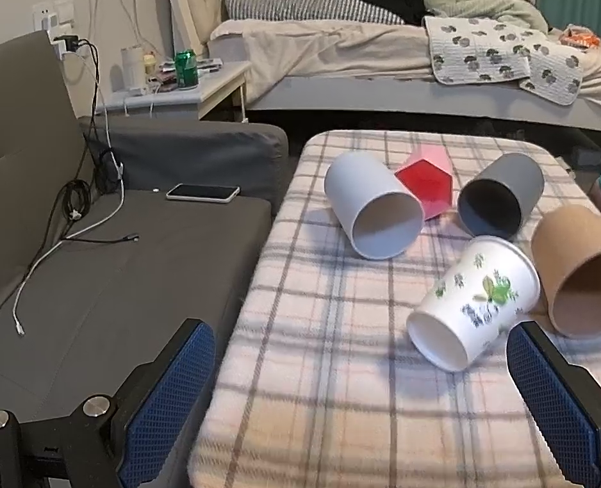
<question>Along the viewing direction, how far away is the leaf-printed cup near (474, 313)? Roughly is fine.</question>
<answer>23 centimeters.</answer>
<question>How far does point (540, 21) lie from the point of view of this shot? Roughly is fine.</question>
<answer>143 centimeters.</answer>
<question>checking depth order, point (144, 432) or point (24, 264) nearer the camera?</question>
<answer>Point (144, 432).</answer>
